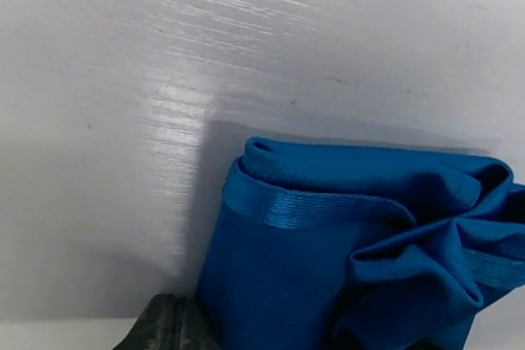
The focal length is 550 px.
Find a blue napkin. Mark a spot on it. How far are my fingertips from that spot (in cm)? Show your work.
Where the fingertips would meet: at (176, 307), depth ≈ 14.9 cm
Blue napkin: at (384, 243), depth ≈ 13.0 cm
Forward = object depth - fingertip depth = 13.0 - 14.9 = -1.9 cm
Right of the fingertips ≈ 5.0 cm
Down from the fingertips ≈ -1.7 cm
Straight-line distance = √(forward² + right² + down²) = √((-1.9)² + 5.0² + (-1.7)²) = 5.6 cm
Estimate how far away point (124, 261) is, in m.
0.137
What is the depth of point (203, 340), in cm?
10.8
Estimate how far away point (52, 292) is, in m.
0.137
